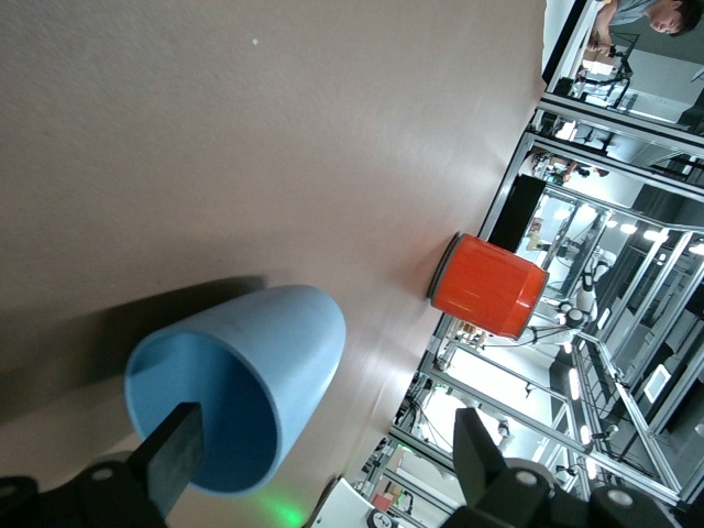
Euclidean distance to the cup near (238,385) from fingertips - 7.8 cm
